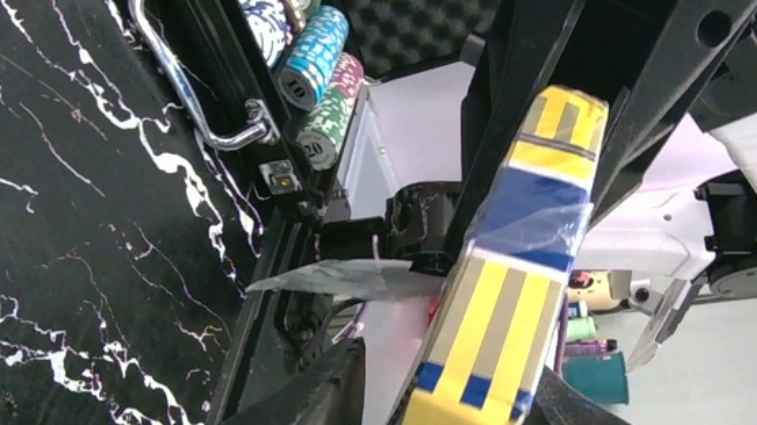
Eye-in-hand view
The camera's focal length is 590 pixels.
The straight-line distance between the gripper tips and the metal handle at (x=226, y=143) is 28.7 cm.
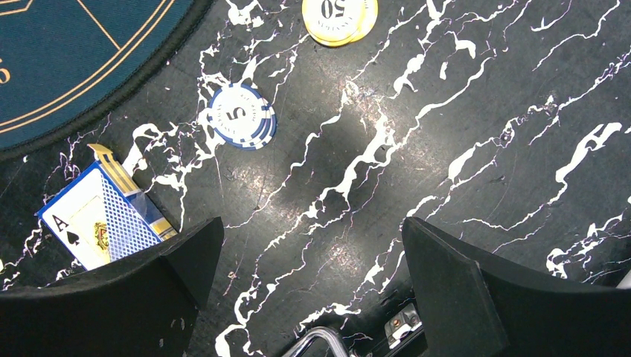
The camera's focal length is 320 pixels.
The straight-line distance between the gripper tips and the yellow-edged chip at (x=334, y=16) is 13.7 cm.
